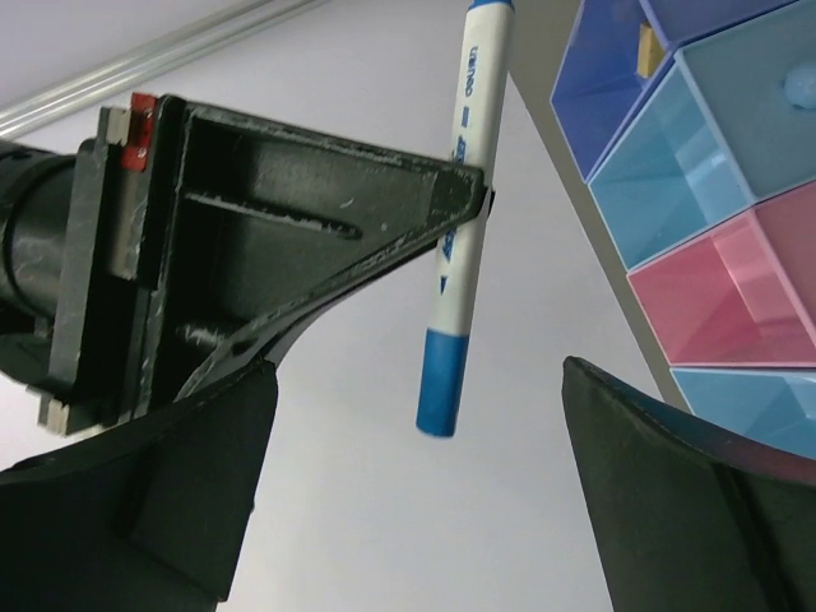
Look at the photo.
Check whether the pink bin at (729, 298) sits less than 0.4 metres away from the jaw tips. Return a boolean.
True
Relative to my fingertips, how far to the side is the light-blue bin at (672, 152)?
Right by 18.4 centimetres.
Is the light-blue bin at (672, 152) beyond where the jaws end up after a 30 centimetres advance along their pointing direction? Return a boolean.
False
